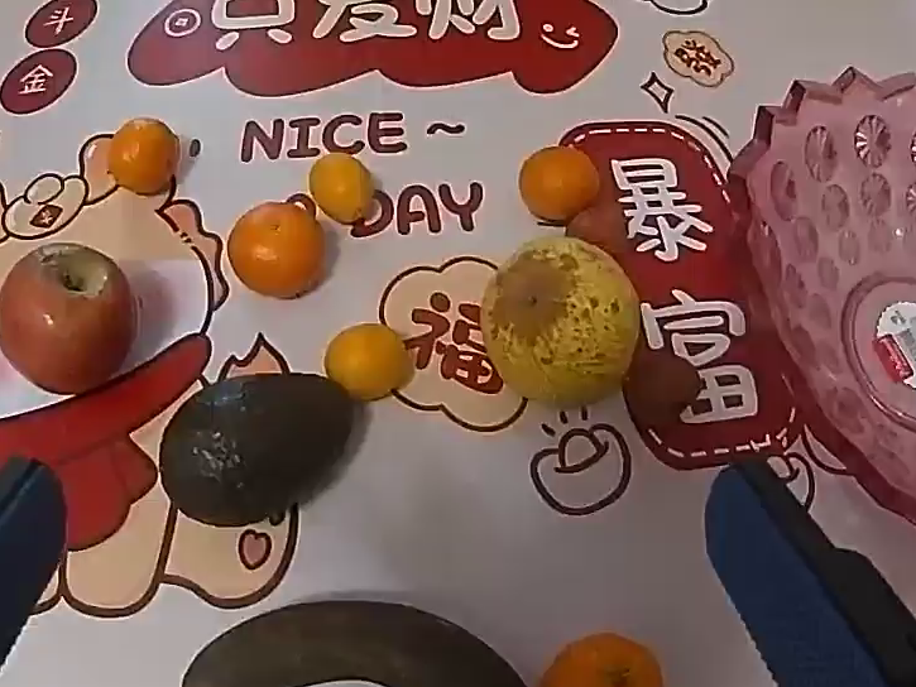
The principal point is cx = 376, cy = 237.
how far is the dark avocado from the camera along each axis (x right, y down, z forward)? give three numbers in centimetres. (-4.5, 7.3, 27.5)
